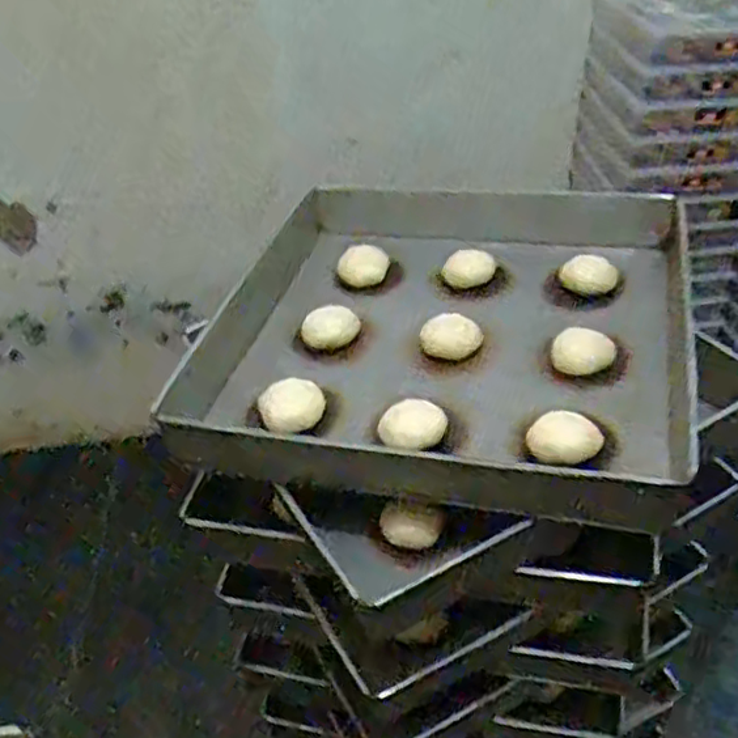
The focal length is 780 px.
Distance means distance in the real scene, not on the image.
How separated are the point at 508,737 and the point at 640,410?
14.43 inches

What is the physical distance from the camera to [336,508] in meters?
0.650

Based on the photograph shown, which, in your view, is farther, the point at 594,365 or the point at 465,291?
the point at 465,291

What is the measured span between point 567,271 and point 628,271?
0.201 ft

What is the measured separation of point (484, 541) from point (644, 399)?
8.51 inches

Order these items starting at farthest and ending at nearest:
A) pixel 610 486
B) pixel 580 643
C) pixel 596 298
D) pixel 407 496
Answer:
pixel 596 298, pixel 580 643, pixel 407 496, pixel 610 486

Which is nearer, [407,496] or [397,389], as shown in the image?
[407,496]

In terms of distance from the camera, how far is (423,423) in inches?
25.06

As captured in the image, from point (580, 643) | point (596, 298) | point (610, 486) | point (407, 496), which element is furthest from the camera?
point (596, 298)

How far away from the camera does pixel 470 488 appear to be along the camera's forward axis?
581mm

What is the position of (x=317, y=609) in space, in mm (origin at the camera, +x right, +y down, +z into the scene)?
(-48, 221, 723)

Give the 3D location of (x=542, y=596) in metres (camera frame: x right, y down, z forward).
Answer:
(0.147, 0.193, 0.667)

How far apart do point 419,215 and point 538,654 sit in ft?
1.708

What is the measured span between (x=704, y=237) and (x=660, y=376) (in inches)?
5.46

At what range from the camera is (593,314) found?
78.6cm

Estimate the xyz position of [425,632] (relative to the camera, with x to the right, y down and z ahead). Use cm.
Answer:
(5.1, 23.7, 70.6)

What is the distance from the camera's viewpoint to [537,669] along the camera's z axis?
2.390 ft

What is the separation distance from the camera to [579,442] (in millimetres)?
621

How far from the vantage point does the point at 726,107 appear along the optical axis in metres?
0.446

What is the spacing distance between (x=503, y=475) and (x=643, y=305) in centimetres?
30.8

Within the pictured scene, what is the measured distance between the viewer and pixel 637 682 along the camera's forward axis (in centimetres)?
70.2

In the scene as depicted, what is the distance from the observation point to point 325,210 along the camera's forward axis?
0.986 m
